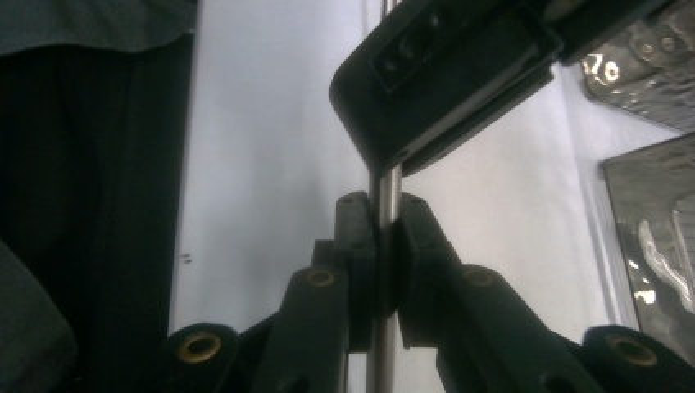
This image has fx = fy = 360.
the surface at (564, 136) → the surface at (115, 198) length (centimetres):
24.0
est. distance the surface at (626, 248) to the surface at (204, 176) (centimetres):
23.7
the surface at (423, 231) / the surface at (653, 197) distance (centimetres):
20.2
viewer distance to the surface at (204, 176) (centimetres):
11.0
the surface at (626, 248) vs the surface at (115, 198) farther:
surface at (626, 248)
farthest of the surface at (564, 136) and the surface at (423, 231):
surface at (564, 136)
distance from camera to the surface at (513, 143) (centimetres):
19.2
the surface at (653, 197) depth (centimetres):
20.2
